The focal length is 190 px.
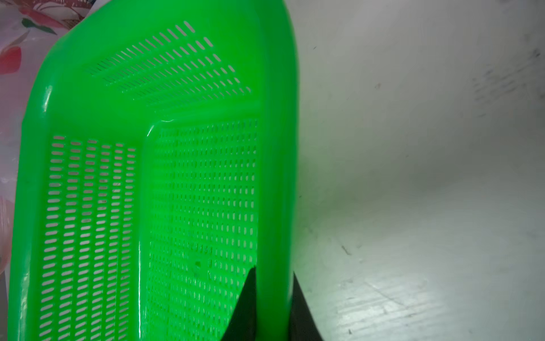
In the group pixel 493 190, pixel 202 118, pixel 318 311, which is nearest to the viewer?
pixel 493 190

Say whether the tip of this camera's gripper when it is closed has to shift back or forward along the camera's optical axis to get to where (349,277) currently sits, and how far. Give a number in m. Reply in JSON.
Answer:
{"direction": "forward", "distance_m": 0.054}

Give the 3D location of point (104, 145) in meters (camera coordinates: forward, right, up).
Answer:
(0.189, -0.166, 0.021)

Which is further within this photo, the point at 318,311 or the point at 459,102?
the point at 318,311

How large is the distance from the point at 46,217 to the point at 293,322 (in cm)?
22.1

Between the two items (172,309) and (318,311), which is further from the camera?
(172,309)

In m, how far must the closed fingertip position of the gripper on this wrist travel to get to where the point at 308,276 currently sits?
0.082

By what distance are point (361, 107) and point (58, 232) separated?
27.6 centimetres

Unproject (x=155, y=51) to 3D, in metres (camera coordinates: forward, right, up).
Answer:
(0.129, -0.078, 0.074)

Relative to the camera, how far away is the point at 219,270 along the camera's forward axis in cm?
16.9

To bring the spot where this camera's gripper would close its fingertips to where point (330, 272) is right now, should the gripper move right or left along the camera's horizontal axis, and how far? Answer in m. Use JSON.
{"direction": "right", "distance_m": 0.048}

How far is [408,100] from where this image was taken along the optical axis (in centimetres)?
13.9

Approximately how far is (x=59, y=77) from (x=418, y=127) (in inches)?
10.60

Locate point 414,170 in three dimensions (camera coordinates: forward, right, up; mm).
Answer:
(135, 101, -2)

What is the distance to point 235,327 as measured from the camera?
6.0cm

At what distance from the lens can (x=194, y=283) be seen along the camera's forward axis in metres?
0.181

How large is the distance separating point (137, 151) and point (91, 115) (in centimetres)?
5.0

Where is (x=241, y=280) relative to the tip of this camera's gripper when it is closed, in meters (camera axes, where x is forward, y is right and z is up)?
(0.063, -0.024, -0.037)

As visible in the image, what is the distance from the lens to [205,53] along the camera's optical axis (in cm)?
12.6

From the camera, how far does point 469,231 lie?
0.400 ft

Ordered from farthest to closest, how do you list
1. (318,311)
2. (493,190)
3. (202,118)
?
(202,118)
(318,311)
(493,190)

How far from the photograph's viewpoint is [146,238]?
21.3 centimetres

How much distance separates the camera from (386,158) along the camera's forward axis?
142 millimetres

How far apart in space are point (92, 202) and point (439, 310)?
0.296 metres

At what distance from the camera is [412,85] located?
0.138m

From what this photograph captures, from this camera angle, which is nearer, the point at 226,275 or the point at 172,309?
the point at 226,275
